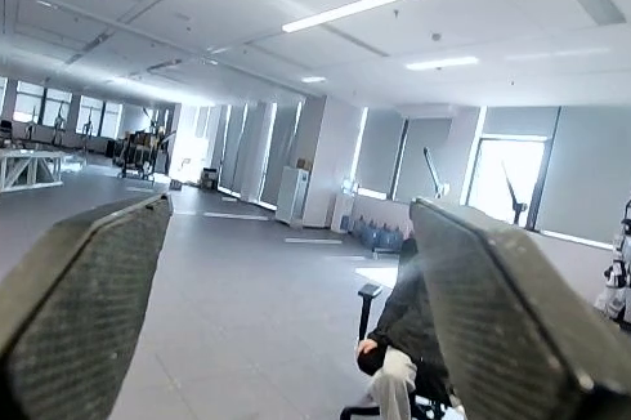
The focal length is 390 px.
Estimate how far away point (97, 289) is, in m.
0.067
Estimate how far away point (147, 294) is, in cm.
8.9
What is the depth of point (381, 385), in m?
1.345
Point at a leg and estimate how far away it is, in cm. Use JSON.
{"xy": [393, 383], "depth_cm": 132.3}
